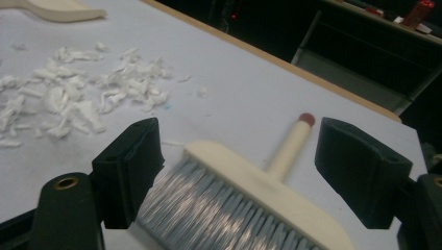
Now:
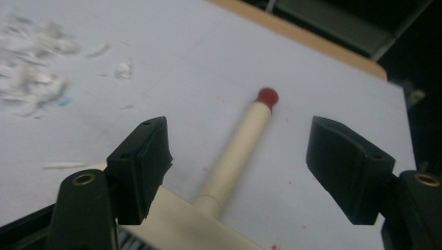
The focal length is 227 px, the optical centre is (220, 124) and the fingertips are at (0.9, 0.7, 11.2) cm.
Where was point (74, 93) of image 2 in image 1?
[173, 102]
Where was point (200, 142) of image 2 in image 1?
[260, 143]
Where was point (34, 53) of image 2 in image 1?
[149, 76]
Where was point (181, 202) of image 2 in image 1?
[257, 168]
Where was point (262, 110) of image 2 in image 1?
[304, 126]
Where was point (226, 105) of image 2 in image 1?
[276, 122]
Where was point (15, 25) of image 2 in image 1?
[134, 59]
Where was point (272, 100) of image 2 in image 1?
[311, 121]
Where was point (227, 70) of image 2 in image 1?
[274, 99]
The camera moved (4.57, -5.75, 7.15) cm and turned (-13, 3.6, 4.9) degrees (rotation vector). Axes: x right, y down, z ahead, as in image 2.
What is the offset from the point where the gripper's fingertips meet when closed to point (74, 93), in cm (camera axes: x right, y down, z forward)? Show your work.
In image 1: (173, 102)
Lens distortion: small
Corrected for the turn = (173, 102) rotated by (13, -3.6, -4.9) degrees = (151, 52)
Parallax in x = 151 - 74 = 77 px
Pixels from centre = 151 - 220 = -69 px
Depth = (focal length * move right - pixels from centre * move ahead) / parallax = (227 * 4.57 - (-69) * 7.15) / 77 = (1037.39 - (-493.35)) / 77 = 1530.74 / 77 = 19.9 cm
Right of the camera = (x - centre x) * depth / focal length = (74 - 220) * 19.9 / 227 = -12.8 cm
Down from the camera = (y - centre y) * depth / focal length = (93 - 124) * 19.9 / 227 = -2.7 cm
Offset = (right, down, depth) - fingertips = (-12.8, -2.7, 19.9) - (0.9, 0.7, 11.2) = (-13.7, -3.4, 8.7) cm
If I closed now, would that point be between the fingertips? no
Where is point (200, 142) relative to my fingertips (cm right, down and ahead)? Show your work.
In image 1: (260, 143)
Lens distortion: small
Corrected for the turn = (260, 143) rotated by (13, -3.6, -4.9) degrees = (245, 88)
Parallax in y = 88 - 142 = -54 px
Pixels from centre = 88 - 124 = -36 px
Depth = (focal length * move down - pixels from centre * move ahead) / parallax = (227 * (-5.75) - (-36) * 7.15) / (-54) = (-1305.25 - (-257.4)) / (-54) = -1047.85 / (-54) = 19.4 cm
Right of the camera = (x - centre x) * depth / focal length = (200 - 220) * 19.4 / 227 = -1.7 cm
Down from the camera = (y - centre y) * depth / focal length = (142 - 124) * 19.4 / 227 = 1.5 cm
Offset = (right, down, depth) - fingertips = (-1.7, 1.5, 19.4) - (0.9, 0.7, 11.2) = (-2.6, 0.8, 8.2) cm
If I closed now, would that point be between the fingertips? no
